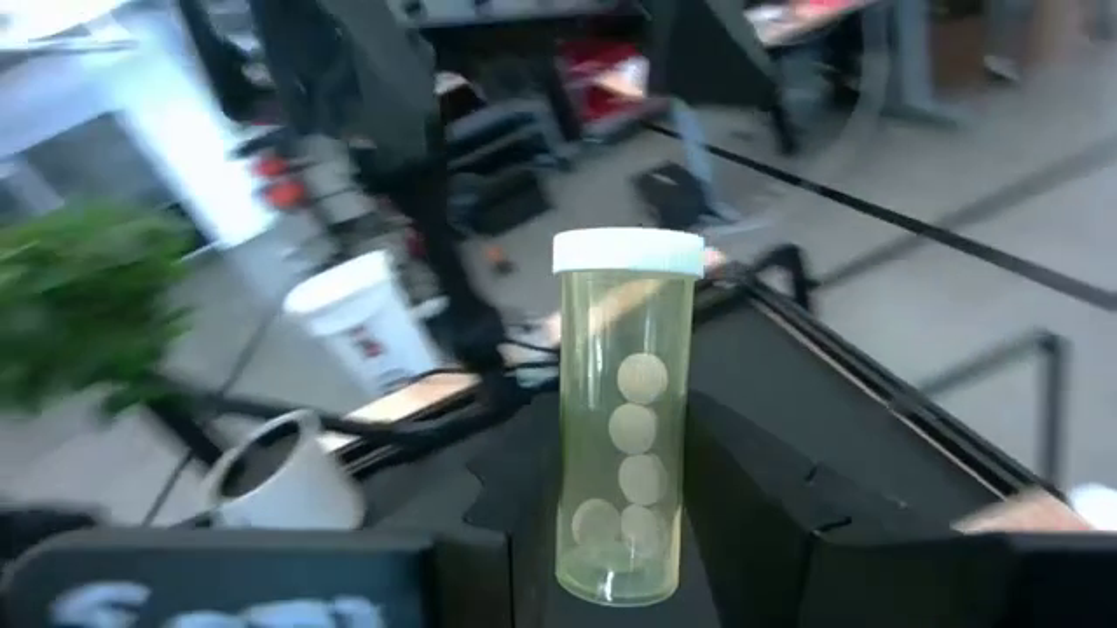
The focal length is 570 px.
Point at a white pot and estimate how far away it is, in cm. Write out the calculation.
Location: (308, 498)
Edges: (212, 470), (342, 470)
Size in the image = 342 − 212 = 130 px
Real size ≈ 14.4 cm
Distance from the camera = focal length × real size ÷ size in the image = 570 × 14.4 ÷ 130 = 63.1 cm
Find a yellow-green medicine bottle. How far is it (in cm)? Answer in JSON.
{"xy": [630, 269], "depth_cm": 9.2}
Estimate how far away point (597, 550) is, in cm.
9.3
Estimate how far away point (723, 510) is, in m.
0.081
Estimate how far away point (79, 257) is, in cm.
45.5
